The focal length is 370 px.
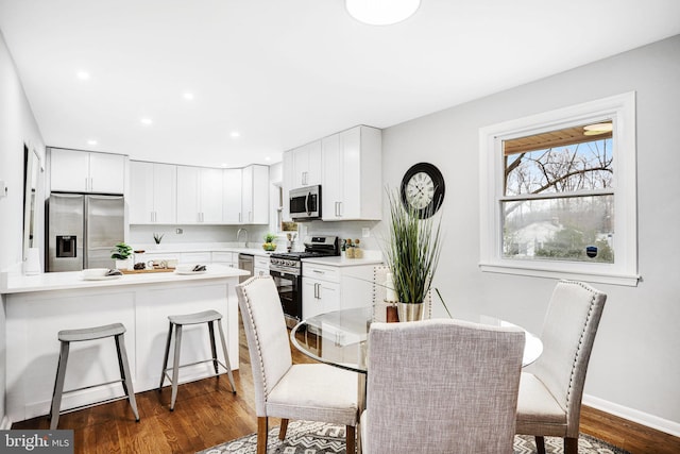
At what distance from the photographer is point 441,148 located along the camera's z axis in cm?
355

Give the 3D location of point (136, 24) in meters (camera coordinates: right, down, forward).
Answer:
(-1.14, -1.13, 2.07)

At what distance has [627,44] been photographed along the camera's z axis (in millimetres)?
2287

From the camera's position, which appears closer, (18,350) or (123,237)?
(18,350)

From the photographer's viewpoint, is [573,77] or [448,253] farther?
[448,253]

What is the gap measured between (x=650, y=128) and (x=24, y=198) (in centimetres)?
468

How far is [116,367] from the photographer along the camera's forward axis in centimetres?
264

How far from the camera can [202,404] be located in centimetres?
255

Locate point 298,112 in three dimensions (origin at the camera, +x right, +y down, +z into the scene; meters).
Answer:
(-0.41, -1.12, 3.59)

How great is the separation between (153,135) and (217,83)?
199 cm

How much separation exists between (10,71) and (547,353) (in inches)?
143

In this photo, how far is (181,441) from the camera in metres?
2.10

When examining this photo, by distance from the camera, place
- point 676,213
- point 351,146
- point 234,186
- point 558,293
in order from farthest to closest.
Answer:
point 234,186, point 351,146, point 676,213, point 558,293

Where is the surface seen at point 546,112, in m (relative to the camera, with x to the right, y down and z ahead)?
(1.56, -0.87, 2.77)

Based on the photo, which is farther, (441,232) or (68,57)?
(441,232)

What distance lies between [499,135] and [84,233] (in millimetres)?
5225

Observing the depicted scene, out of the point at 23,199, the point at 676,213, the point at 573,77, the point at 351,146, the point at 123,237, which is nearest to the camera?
the point at 676,213

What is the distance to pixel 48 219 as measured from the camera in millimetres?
4816

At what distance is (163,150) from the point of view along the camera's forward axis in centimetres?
522

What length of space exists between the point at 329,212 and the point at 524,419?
3220 mm

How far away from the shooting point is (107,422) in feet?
7.55

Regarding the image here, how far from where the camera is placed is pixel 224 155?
560 centimetres

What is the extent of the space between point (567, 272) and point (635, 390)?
814 mm
